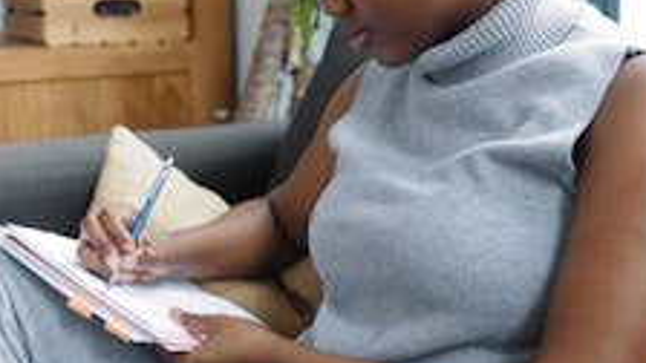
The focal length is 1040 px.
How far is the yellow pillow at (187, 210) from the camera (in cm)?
135.0
